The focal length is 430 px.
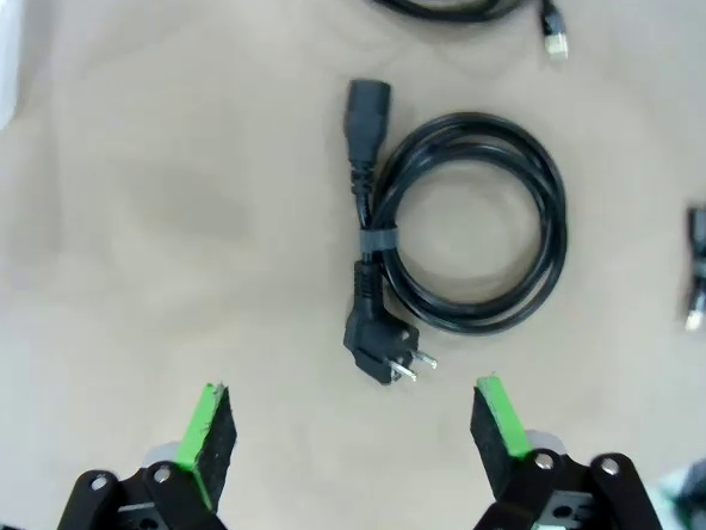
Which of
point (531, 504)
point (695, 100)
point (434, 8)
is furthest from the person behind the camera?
point (695, 100)

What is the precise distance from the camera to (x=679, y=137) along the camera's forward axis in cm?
24.8

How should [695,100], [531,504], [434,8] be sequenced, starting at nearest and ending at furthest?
[531,504], [434,8], [695,100]

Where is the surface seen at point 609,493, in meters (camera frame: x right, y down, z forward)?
(0.061, 0.053, 0.079)

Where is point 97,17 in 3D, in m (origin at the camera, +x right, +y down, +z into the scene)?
(-0.156, -0.153, 0.202)

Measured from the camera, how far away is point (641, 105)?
241mm

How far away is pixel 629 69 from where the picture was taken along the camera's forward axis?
235 millimetres

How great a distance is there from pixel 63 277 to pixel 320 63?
0.676ft

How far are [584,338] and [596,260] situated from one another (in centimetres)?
5.6

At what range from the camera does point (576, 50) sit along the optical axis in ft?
0.757

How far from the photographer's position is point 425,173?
23.2cm

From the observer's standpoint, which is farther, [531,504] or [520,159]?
[520,159]

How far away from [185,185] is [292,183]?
2.44 inches

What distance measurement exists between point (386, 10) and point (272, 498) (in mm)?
334

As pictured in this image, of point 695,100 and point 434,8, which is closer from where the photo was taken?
point 434,8

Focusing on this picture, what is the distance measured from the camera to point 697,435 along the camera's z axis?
0.316 meters

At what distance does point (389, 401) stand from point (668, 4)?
37.0cm

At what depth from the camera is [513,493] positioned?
0.084 metres

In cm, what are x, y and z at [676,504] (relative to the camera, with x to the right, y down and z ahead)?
(54.7, 39.6, 49.6)

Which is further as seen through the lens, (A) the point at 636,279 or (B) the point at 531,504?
(A) the point at 636,279

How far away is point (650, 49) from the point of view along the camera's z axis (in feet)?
0.763

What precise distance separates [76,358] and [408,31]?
295 millimetres

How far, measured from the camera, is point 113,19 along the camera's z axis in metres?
0.204
